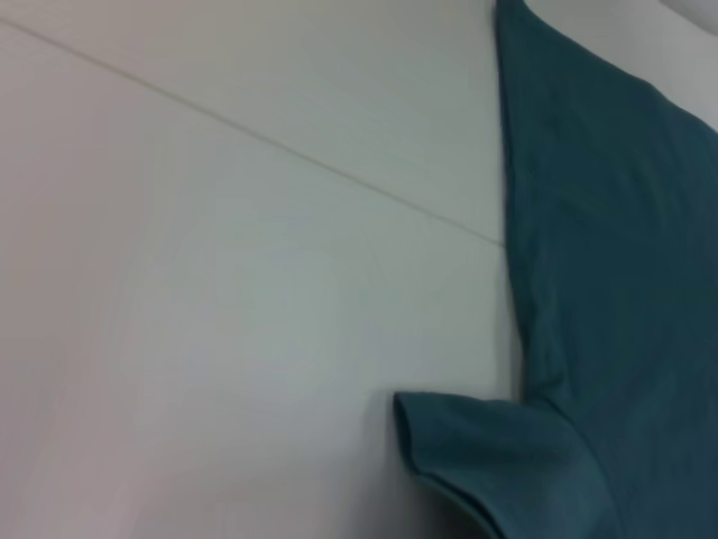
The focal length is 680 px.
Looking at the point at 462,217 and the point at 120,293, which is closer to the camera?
the point at 120,293

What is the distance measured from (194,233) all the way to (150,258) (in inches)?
1.01

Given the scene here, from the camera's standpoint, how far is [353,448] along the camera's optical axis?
0.909 ft

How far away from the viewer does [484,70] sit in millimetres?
523

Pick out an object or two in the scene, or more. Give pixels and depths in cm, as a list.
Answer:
- counter (224, 281): 29.2 cm
- shirt (617, 246): 46.5 cm

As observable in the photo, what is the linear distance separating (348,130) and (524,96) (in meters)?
0.189

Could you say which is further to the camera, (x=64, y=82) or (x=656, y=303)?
(x=656, y=303)

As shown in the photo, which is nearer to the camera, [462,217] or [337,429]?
[337,429]

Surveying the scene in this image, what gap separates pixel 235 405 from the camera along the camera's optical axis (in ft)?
0.860

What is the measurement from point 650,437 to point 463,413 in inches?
4.75

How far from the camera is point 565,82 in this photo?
562mm

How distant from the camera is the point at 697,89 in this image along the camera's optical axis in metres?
0.739

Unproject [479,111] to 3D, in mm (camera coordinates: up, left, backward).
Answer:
(115, -90, -484)

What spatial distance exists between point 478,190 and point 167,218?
207 millimetres

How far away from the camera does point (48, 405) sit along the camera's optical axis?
229 mm

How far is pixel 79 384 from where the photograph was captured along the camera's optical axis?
23.8cm

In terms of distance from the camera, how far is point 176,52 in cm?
36.1

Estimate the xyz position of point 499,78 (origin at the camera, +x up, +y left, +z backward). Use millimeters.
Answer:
(151, -114, -528)
